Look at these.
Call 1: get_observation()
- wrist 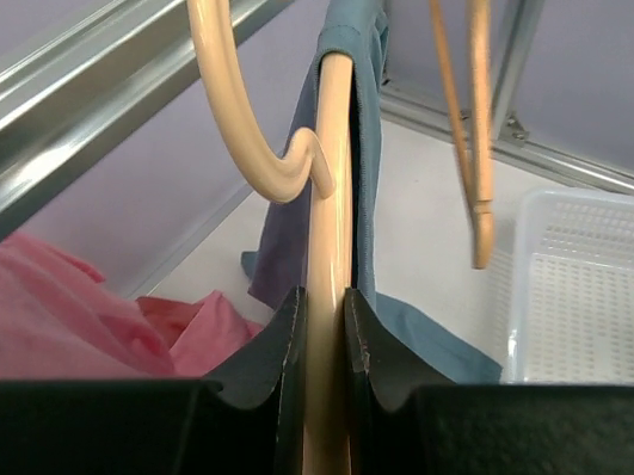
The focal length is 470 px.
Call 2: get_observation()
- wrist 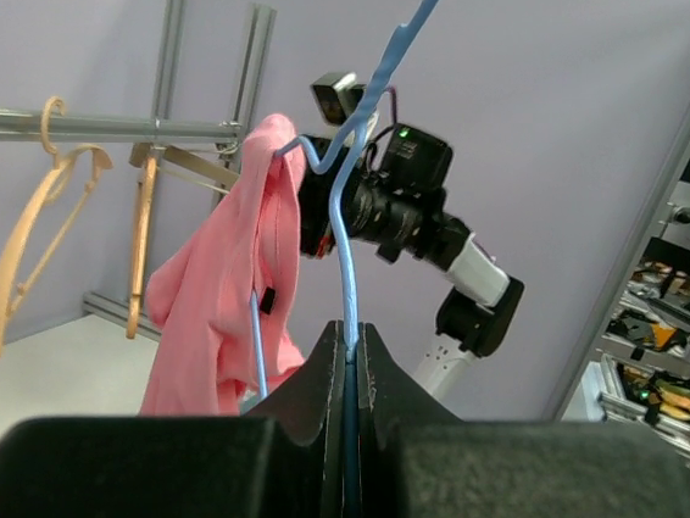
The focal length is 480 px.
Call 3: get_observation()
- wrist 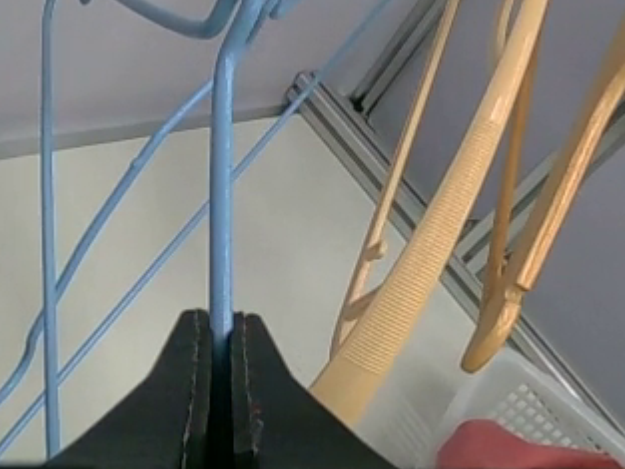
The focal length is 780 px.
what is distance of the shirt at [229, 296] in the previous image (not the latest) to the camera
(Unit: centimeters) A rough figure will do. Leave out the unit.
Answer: 37
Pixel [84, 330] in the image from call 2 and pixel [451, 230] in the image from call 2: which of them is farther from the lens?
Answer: pixel [84, 330] in the image from call 2
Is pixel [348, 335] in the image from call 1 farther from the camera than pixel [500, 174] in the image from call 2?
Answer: No
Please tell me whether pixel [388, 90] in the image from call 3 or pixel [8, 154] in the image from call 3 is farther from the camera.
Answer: pixel [388, 90] in the image from call 3
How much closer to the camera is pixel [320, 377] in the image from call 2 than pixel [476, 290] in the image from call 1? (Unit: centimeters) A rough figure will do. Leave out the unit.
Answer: 54
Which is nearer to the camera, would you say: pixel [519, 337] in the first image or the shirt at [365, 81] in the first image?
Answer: shirt at [365, 81] in the first image
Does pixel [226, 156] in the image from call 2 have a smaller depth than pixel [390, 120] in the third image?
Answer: Yes
